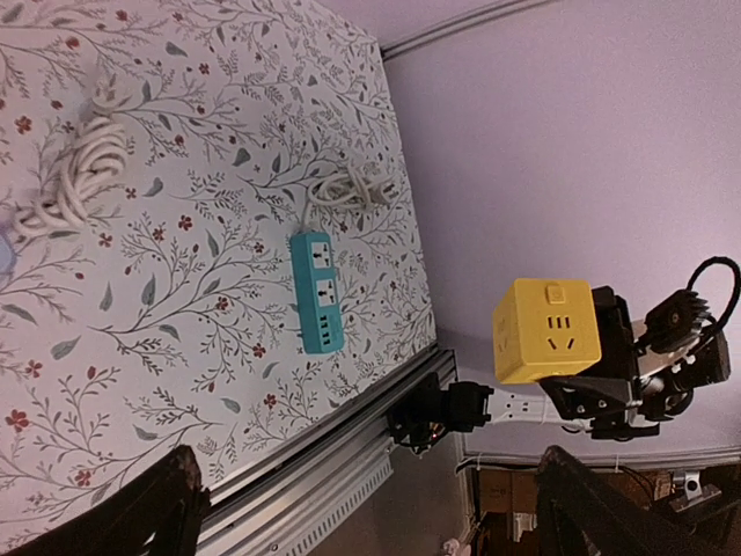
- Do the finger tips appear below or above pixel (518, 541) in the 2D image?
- Above
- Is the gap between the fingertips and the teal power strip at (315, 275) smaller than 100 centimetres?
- Yes
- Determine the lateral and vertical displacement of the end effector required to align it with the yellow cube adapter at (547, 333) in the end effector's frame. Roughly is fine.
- 11 centimetres to the right, then 4 centimetres down
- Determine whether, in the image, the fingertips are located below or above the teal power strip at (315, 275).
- Below
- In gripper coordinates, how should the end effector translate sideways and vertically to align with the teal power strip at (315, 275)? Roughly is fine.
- 7 centimetres to the left, then 13 centimetres down
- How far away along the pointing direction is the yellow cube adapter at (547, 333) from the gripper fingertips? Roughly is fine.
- 13 centimetres
